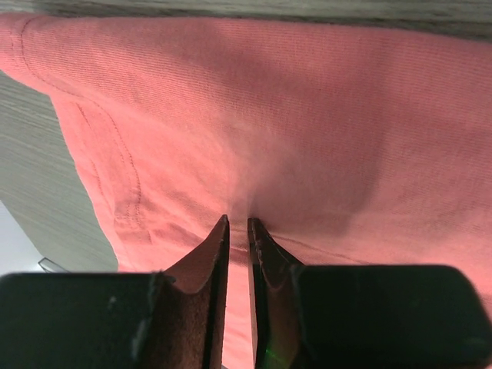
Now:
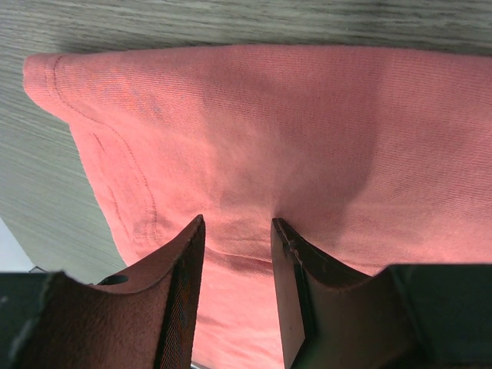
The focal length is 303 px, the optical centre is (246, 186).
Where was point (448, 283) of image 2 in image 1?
on the gripper
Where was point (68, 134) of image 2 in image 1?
[57, 120]
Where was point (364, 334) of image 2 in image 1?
on the gripper
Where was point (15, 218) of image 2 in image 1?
[20, 210]
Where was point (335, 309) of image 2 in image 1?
on the gripper
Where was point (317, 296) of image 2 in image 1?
on the gripper
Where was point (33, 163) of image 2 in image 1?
[29, 152]
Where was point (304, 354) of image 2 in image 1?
on the gripper
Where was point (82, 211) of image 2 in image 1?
[79, 201]
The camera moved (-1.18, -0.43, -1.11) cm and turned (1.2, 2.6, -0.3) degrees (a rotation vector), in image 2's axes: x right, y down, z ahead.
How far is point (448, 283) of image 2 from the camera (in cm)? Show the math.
Match in image 1: it moves with the camera, so can't triangulate
Depth ≈ 3.3 cm
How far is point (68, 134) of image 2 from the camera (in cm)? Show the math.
Match in image 1: (57, 120)
Lens distortion: small
Corrected for the turn = (57, 120) rotated by (-1.2, -2.6, 0.3) degrees = (39, 124)
Shift in x = 39 - 68 = -29 px
Pixels from centre = 39 - 246 = -207 px
Depth = (focal length · move right - pixels from centre · move ahead) / shift = (303 · (-1.18) - (-207) · (-1.11)) / (-29) = (-357.54 - 229.77) / (-29) = -587.31 / (-29) = 20.3 cm
